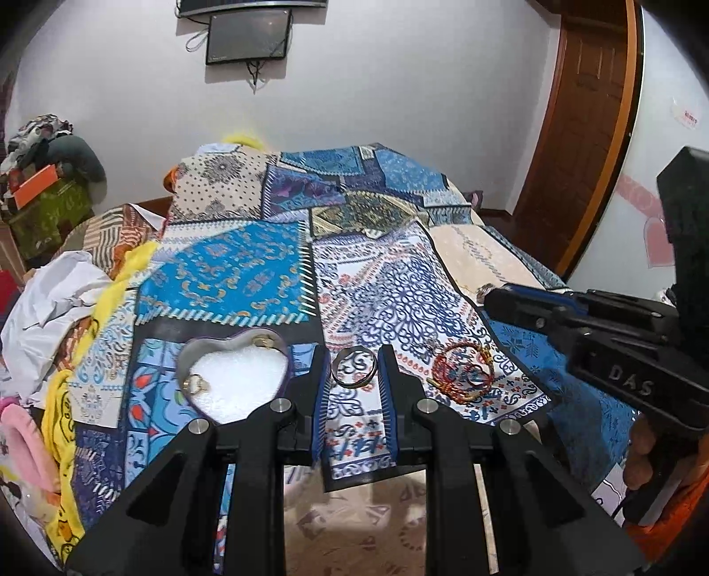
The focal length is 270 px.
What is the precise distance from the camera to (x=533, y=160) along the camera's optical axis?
1.689 metres

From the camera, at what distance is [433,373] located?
0.204m

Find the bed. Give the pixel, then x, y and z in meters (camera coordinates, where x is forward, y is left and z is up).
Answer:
[399, 288], at (0.271, -0.044, -0.003)

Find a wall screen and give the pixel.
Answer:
[248,37]

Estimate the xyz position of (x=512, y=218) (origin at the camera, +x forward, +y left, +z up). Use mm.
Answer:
(2082, -1389, 594)

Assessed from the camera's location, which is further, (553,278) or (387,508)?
(553,278)

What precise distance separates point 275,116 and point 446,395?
1486mm

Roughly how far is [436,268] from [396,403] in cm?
25.8

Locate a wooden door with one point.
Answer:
[576,132]

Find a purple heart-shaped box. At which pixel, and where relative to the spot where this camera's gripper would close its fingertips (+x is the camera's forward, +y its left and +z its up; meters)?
[234, 380], offset (0.068, 0.099, -0.043)

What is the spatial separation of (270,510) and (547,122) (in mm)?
2434

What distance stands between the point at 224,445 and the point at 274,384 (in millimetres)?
136

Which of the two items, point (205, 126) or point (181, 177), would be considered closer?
point (181, 177)

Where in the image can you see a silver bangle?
(354, 373)

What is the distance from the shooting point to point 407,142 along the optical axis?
150.9 centimetres

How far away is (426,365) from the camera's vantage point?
0.212m

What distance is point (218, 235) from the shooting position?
1.228 feet

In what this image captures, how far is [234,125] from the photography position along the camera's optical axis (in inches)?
45.28

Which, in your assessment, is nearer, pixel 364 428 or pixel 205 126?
pixel 364 428

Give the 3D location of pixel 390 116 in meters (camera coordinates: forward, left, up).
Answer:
(1.363, -0.205, 0.989)

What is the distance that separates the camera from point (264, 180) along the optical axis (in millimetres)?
602

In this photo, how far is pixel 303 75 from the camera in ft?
3.537
